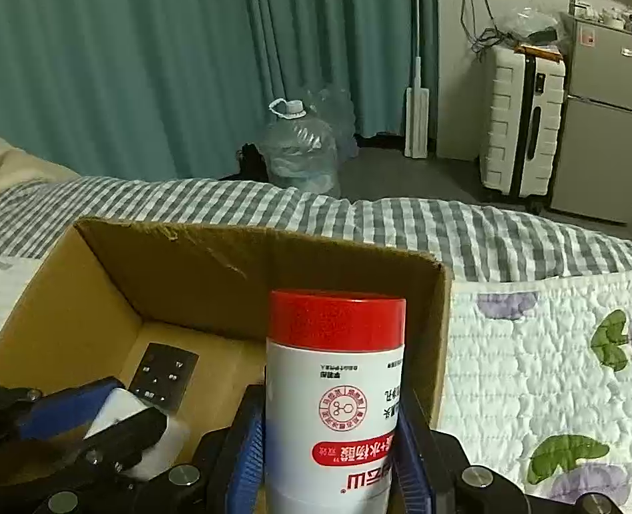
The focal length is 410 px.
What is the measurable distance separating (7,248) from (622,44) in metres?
1.728

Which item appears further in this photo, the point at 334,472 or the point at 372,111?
the point at 372,111

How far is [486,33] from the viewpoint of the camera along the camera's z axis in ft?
4.935

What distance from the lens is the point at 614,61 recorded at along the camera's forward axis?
104.6 cm

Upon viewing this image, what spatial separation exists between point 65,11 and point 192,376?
126.5 centimetres

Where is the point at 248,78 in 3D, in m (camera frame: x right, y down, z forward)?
(-0.345, -0.912, 1.941)

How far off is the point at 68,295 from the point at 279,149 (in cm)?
131.1

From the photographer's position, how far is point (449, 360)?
0.836ft

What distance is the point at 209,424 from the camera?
24.1cm

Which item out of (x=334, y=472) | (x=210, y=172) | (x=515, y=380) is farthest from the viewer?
(x=210, y=172)

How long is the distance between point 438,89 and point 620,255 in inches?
67.76

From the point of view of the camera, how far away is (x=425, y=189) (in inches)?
68.62

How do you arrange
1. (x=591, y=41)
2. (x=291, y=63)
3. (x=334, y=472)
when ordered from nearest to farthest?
(x=334, y=472) < (x=591, y=41) < (x=291, y=63)

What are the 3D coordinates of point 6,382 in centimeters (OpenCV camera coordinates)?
(-17.3, 6.5, 17.3)

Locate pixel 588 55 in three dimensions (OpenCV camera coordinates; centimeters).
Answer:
(93.1, -72.8, 107.7)

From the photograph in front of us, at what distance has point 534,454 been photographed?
7.58 inches

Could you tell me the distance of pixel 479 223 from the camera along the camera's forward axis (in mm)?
333

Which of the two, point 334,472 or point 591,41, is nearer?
point 334,472

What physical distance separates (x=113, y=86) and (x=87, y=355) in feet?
4.109

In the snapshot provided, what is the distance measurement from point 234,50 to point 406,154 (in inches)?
39.30

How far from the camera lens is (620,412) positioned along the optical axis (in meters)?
0.184

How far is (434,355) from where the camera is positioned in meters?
0.155

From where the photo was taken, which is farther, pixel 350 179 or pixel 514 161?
pixel 350 179
